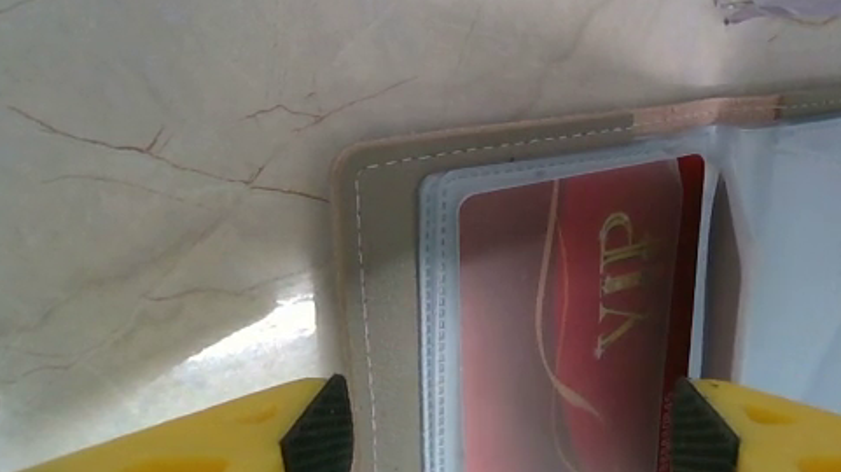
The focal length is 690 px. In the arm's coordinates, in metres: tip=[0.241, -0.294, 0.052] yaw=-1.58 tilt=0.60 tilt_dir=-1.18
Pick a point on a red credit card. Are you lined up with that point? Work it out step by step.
Red credit card: pixel (576, 275)
Spot straight below the gripper: (428, 339)
Offset right in the picture ≈ 0.029 m
Offset up in the picture ≈ 0.005 m
Picture right, in the arm's axes = (cos(yaw), sin(yaw)) = (cos(-1.58), sin(-1.58)) = (-0.009, -1.000)
Picture up, in the arm's axes = (-sin(yaw), cos(yaw)) = (1.000, -0.009)
Move = offset right × picture right + offset up × picture up = 0.029 × (-0.009, -1.000) + 0.005 × (1.000, -0.009) = (0.005, -0.029) m
New position = tip + move = (0.241, -0.294) + (0.005, -0.029) = (0.246, -0.323) m
Distance to move = √(0.005² + (-0.029)²) = 0.029 m
Lined up (within 0.02 m)? 0.029 ≥ 0.02, so no
